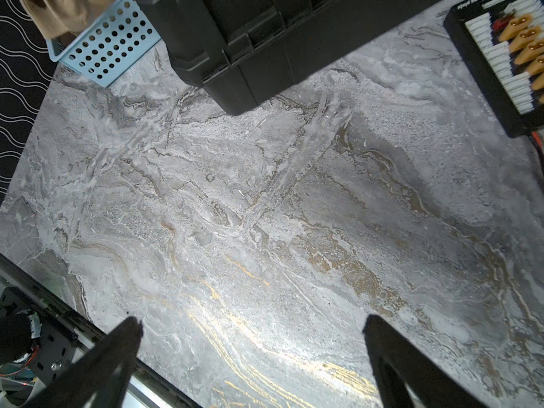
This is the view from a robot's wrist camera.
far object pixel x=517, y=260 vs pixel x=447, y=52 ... pixel x=447, y=52
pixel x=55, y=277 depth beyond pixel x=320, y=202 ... 9cm
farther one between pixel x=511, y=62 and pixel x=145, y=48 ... pixel x=145, y=48
